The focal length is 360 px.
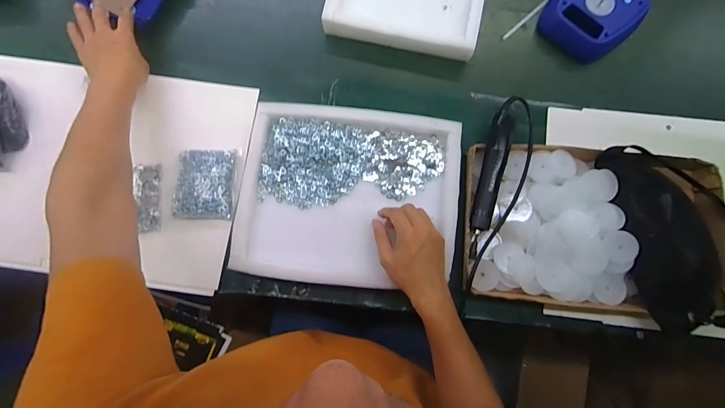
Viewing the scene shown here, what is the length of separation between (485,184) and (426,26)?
330 millimetres

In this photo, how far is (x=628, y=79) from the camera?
2.794 ft

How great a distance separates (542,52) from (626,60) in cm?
36.1

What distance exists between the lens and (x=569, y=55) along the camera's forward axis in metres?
0.666

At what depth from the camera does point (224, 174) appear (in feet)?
1.983

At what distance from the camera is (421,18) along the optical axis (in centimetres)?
67.9

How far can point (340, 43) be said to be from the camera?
2.213 feet

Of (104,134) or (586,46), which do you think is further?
(586,46)

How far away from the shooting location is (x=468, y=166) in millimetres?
599

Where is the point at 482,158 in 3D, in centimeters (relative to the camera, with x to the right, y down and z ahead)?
(20.0, -7.6, 59.3)

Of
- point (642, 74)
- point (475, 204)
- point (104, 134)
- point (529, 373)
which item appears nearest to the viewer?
point (104, 134)

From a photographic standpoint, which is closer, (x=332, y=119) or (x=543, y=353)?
(x=332, y=119)

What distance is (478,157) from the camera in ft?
1.944

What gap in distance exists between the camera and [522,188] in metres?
0.598

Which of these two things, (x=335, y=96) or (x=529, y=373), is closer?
(x=335, y=96)

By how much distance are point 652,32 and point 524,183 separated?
0.561 metres

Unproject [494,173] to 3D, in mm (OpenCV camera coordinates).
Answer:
(212, -50, 575)

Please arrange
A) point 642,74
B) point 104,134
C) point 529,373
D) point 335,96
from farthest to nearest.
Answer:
point 529,373 > point 642,74 > point 335,96 > point 104,134

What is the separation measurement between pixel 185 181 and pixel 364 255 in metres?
0.326

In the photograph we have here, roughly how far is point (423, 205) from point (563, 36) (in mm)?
400

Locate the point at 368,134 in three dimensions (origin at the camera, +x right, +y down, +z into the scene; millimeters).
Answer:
(11, -119, 616)

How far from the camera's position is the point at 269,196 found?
23.66 inches

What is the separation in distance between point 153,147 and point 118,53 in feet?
0.513
